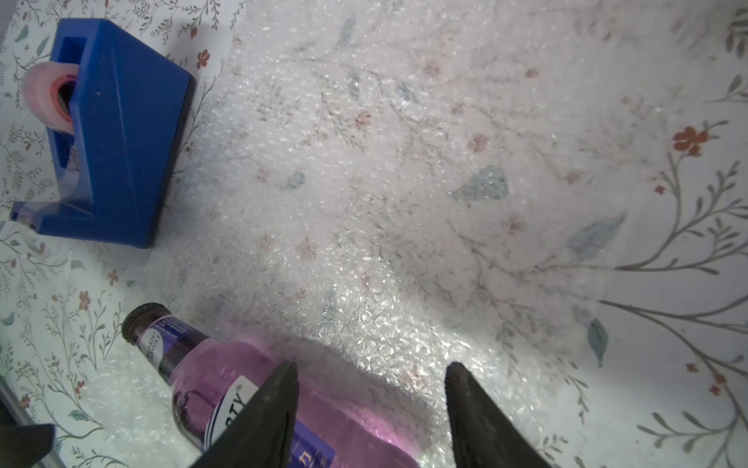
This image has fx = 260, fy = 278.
Suppose the gripper picks items starting from the bottom of the frame and working up. Which of the blue tape dispenser or the bottle at pixel (219, 373) does it pick second?
the blue tape dispenser
Sweeping a ruler's edge bottom-to-top across the picture, which object does it meet first, the bottle at pixel (219, 373) or the blue tape dispenser?
the bottle
